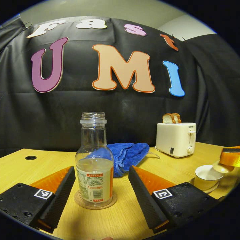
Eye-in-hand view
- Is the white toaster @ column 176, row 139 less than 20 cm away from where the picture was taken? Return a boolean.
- False
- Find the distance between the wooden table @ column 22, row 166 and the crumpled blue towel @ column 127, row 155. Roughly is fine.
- 38 cm
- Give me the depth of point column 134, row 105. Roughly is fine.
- 50 cm
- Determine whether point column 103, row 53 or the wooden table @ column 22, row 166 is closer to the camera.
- The wooden table @ column 22, row 166
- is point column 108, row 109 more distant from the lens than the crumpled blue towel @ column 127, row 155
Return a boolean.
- True
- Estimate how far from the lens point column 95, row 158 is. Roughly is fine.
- 12 cm
